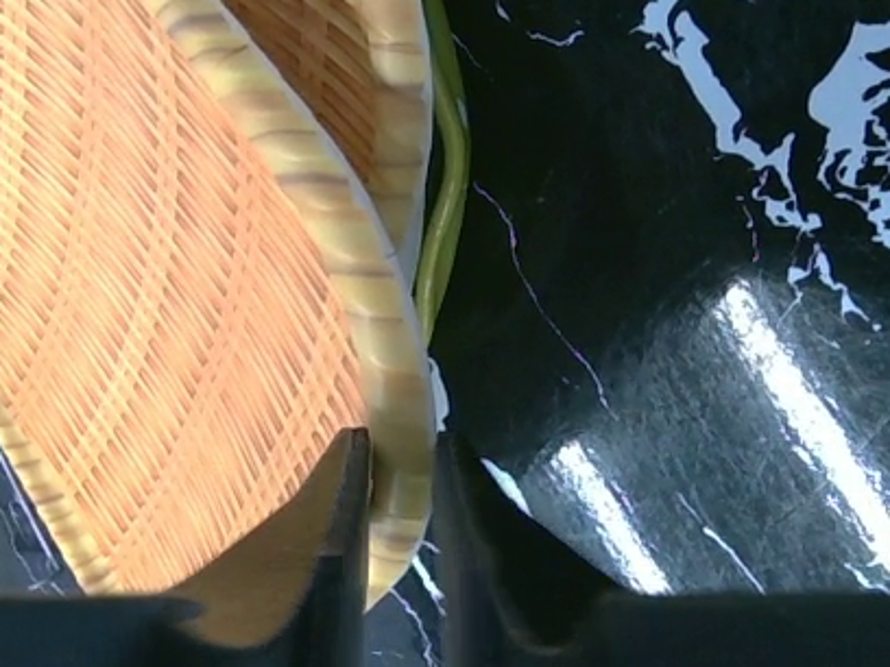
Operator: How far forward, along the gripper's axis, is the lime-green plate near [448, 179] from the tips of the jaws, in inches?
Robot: 3.1 inches
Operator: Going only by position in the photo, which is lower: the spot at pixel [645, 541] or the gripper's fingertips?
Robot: the spot at pixel [645, 541]
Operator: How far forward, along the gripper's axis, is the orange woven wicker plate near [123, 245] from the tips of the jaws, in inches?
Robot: 3.0 inches
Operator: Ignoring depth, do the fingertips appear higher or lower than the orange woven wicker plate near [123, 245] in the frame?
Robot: lower
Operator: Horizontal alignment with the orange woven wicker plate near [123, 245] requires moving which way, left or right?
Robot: left
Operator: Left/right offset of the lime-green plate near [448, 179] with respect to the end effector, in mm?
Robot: 11 millimetres to the right
